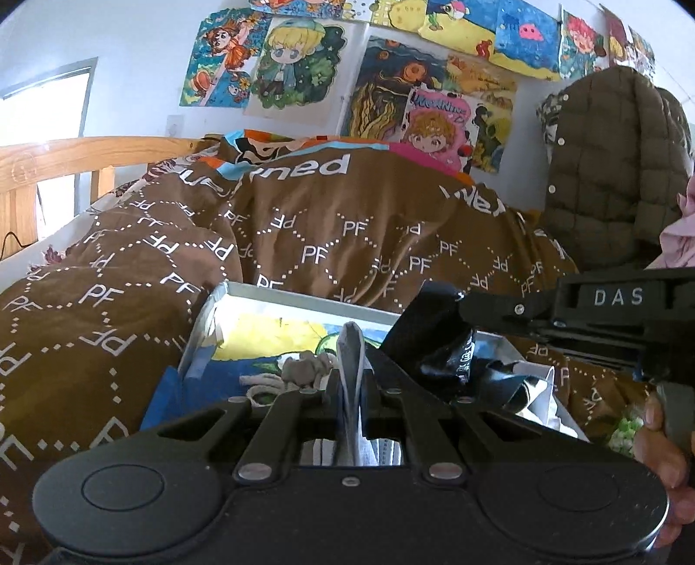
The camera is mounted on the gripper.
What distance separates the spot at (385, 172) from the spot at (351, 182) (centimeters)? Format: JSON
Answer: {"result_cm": 7.5}
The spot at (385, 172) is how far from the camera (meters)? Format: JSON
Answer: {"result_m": 0.535}
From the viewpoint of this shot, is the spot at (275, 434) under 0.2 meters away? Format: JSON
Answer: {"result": true}
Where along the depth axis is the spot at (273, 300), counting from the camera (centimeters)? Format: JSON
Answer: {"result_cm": 31.7}
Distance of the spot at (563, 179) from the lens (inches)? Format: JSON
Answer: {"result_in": 26.0}
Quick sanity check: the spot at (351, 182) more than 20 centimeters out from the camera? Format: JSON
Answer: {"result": true}
